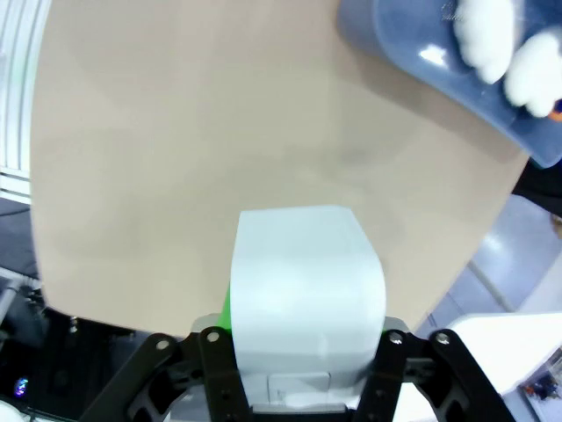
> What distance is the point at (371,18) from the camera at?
Around 16.1 cm.
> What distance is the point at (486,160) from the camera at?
Around 34.1 cm.
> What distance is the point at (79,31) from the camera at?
Around 19.5 cm.
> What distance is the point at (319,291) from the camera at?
Around 8.8 cm.
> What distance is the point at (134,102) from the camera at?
Around 24.2 cm.
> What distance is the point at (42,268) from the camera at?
Around 31.1 cm.
